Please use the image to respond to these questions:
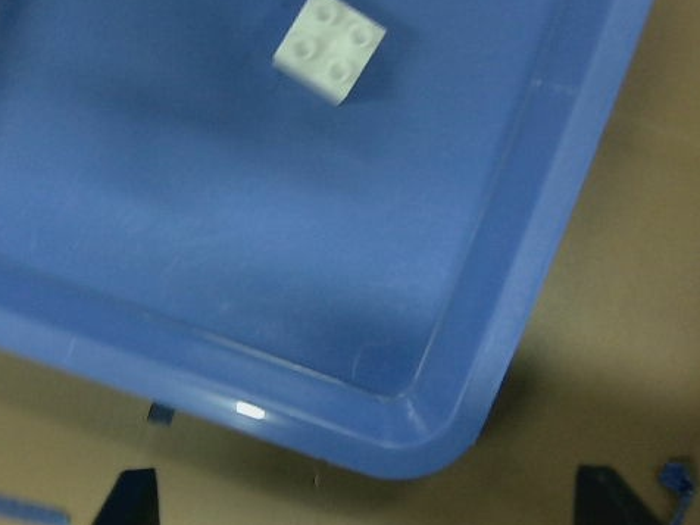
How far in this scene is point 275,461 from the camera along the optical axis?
30.9 cm

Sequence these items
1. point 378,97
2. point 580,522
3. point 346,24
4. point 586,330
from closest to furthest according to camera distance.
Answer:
point 580,522 → point 346,24 → point 378,97 → point 586,330

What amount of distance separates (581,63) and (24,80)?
228mm

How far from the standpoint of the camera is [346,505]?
31.6 cm

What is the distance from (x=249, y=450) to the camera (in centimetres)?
30.7

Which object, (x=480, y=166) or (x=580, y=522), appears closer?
(x=580, y=522)

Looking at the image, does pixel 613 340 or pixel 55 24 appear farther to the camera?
pixel 613 340

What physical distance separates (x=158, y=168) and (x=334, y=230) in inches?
3.12

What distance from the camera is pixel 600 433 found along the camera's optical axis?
32.4 cm

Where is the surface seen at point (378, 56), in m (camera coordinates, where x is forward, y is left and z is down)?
(0.285, -0.012, -0.087)

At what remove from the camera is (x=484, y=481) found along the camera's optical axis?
1.053 ft

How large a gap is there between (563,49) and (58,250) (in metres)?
0.231

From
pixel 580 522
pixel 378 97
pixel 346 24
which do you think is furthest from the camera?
pixel 378 97

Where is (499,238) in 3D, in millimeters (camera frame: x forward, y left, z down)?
(290, -63, -10)

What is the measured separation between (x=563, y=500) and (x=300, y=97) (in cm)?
22.1

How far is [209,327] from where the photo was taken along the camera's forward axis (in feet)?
0.960

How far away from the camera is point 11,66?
0.882ft

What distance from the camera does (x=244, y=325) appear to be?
0.295m

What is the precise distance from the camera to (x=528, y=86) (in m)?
0.294

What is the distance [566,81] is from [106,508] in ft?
0.783

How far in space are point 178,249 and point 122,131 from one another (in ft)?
0.179

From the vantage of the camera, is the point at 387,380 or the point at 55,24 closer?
the point at 55,24

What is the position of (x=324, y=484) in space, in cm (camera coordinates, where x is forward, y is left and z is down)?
(31.3, 1.2, 10.0)
